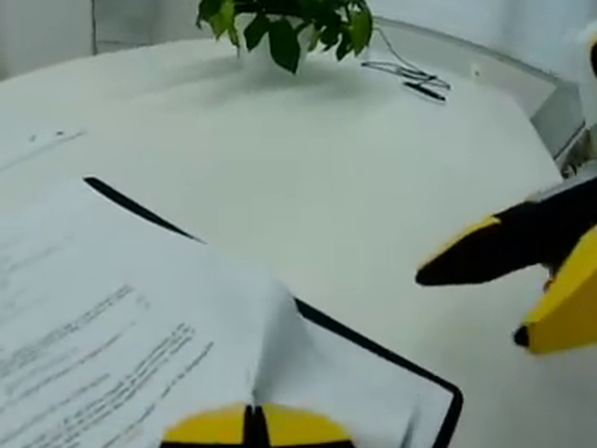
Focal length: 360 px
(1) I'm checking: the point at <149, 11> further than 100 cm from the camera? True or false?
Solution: True.
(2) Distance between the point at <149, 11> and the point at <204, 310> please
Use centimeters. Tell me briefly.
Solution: roughly 322.3 cm
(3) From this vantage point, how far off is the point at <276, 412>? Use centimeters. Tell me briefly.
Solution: Somewhere near 10.2 cm.
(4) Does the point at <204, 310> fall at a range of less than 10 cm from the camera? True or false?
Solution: False.
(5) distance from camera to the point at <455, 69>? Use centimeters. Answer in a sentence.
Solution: The point at <455, 69> sits about 189.2 cm away.
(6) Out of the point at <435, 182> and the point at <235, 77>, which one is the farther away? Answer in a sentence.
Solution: I'd go with the point at <235, 77>.
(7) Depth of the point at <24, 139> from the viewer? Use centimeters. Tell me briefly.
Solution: 33.6 cm or so.
